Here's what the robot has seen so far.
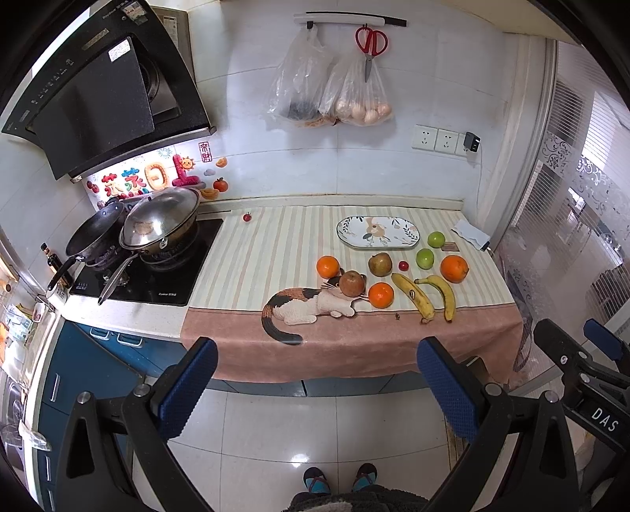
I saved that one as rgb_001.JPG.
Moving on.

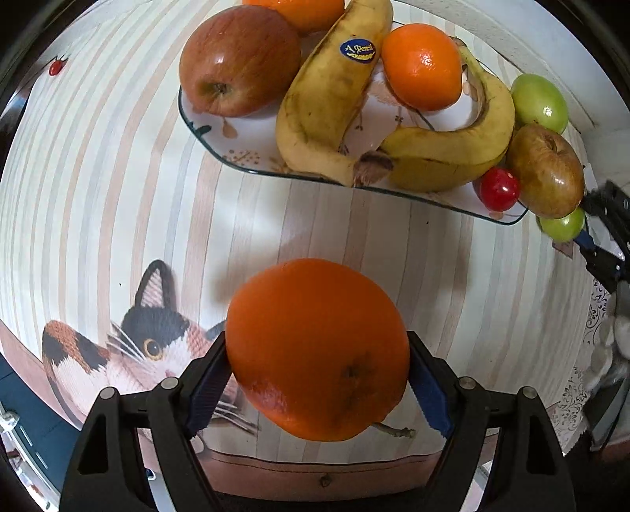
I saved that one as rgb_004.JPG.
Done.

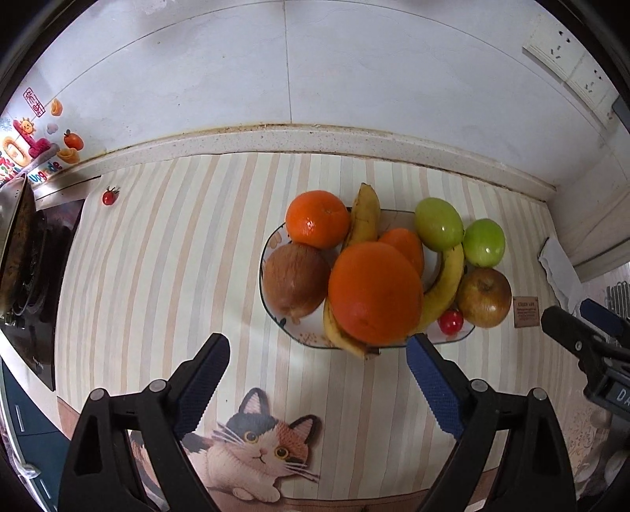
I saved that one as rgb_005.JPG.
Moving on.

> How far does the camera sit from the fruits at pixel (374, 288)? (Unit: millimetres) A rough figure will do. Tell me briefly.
Estimated at 162 mm.
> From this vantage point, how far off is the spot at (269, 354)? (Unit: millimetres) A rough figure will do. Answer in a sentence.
It's 249 mm away.
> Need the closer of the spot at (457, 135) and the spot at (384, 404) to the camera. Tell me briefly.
Closer: the spot at (384, 404)
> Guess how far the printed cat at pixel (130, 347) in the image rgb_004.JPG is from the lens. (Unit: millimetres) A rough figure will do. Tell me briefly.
Depth: 131 mm.
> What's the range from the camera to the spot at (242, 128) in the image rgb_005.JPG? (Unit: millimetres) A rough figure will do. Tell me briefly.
Maybe 292 mm.
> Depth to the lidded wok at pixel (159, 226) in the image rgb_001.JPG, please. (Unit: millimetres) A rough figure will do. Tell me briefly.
Somewhere near 580 mm.
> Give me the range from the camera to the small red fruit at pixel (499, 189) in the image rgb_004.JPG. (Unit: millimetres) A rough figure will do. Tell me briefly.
Maybe 112 mm.
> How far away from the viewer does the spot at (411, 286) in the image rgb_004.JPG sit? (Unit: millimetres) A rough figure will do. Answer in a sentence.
That's 149 mm.
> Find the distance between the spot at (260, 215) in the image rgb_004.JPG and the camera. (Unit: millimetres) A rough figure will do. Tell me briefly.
Depth: 135 mm.
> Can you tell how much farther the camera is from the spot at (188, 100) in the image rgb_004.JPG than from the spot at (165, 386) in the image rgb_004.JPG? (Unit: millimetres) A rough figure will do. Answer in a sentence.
My estimate is 28 mm.
